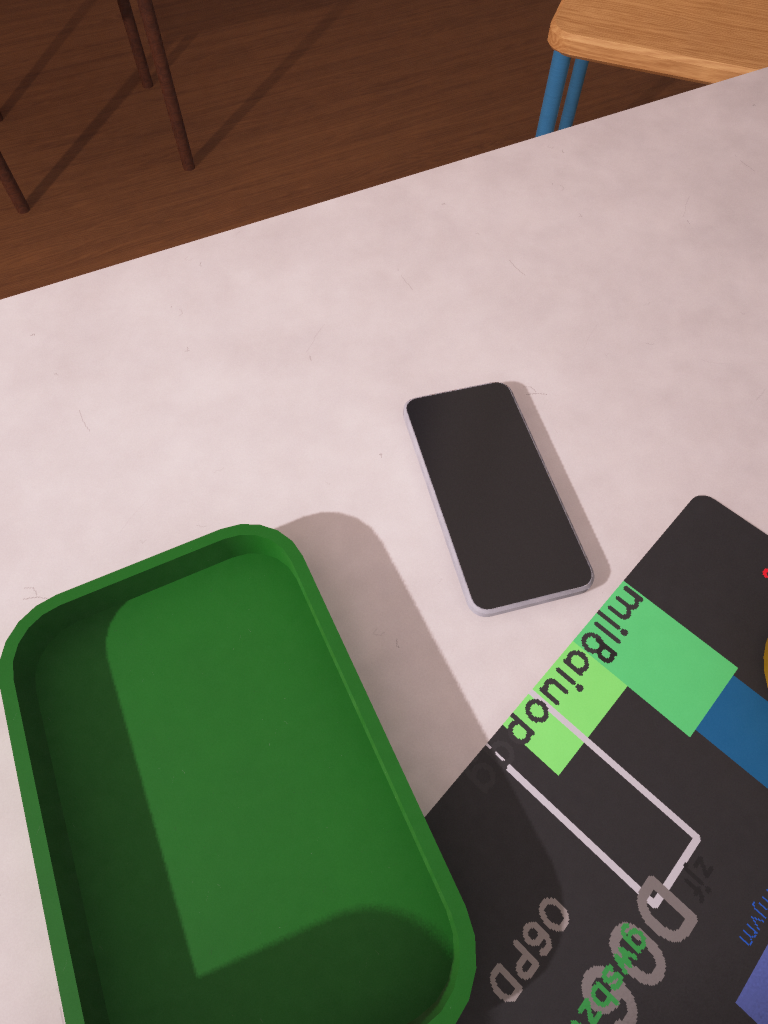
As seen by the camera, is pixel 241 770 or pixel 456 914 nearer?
pixel 456 914

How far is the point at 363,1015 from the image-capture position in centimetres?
26.2

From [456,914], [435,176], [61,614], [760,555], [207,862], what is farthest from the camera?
[435,176]

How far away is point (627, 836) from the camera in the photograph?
0.975 ft

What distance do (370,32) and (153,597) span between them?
80.44 inches

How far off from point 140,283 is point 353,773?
1.215 ft

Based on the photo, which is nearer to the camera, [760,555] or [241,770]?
[241,770]

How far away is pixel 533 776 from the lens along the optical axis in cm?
30.9

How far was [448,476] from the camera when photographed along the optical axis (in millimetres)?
382

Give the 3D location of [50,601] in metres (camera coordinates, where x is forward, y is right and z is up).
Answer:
(0.323, -0.166, -0.045)

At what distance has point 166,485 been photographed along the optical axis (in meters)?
0.387

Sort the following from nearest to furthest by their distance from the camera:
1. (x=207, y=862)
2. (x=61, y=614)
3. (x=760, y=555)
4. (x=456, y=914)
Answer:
(x=456, y=914), (x=207, y=862), (x=61, y=614), (x=760, y=555)

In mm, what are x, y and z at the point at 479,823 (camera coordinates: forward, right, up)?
(299, 44, -144)

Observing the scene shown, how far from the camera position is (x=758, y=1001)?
26.8cm

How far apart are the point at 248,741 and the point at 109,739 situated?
0.221ft

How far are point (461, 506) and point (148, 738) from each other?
0.203 metres

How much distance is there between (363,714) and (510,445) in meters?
0.186

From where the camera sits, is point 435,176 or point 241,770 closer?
point 241,770

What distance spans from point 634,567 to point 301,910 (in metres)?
0.241

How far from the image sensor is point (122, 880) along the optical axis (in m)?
0.284

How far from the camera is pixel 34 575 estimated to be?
0.358 m

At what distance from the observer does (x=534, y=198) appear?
20.50 inches

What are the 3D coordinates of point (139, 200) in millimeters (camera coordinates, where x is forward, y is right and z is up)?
(1463, -553, 705)
